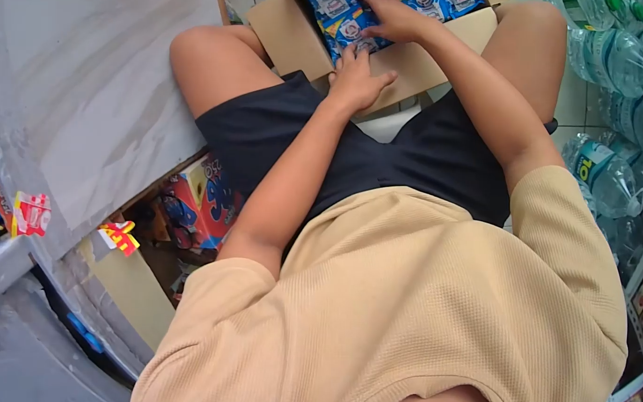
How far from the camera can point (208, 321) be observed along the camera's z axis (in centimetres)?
22.3

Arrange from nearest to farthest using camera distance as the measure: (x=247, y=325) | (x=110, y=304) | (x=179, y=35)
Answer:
(x=247, y=325), (x=110, y=304), (x=179, y=35)

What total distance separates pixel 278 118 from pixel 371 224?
22.5 centimetres

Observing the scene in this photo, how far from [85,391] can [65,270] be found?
0.636ft

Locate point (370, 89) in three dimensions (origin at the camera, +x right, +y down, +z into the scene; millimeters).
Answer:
(79, -167, 410)

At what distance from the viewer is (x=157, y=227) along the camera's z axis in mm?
547

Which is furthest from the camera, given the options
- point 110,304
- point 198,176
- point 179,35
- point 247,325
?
point 198,176

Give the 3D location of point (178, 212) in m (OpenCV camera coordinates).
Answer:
(-0.271, 0.025, 0.503)

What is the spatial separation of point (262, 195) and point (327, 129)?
12.8 centimetres

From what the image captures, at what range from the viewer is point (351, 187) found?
1.298 ft

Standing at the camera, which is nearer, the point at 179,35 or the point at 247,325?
the point at 247,325

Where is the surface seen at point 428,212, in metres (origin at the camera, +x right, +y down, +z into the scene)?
(0.132, 0.015, 0.335)

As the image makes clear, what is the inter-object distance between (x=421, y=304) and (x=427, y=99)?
449 mm

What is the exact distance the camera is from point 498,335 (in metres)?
0.16

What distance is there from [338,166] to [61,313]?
0.46 metres

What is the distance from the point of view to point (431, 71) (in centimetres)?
46.6

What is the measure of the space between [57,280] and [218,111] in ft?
1.12

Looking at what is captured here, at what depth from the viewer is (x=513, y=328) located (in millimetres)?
158

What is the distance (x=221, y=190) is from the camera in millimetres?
572

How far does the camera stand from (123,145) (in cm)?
33.0

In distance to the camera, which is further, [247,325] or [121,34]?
[121,34]

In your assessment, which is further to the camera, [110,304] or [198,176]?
[198,176]

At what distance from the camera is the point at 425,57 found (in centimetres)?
46.7
